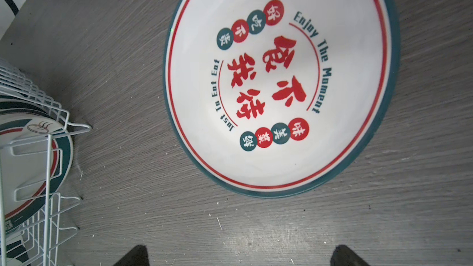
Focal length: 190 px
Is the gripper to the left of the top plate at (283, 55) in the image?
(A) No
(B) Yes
B
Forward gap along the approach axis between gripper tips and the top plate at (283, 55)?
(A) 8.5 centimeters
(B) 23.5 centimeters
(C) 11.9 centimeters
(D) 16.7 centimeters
C
